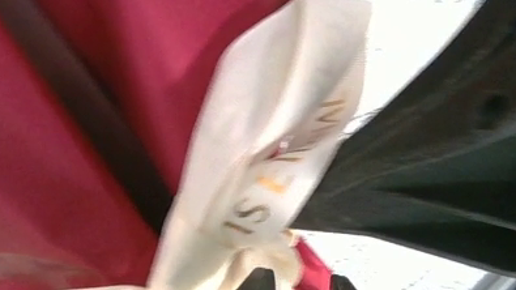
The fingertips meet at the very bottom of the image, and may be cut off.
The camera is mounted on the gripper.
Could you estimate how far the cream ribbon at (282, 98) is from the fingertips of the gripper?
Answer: 5.2 cm
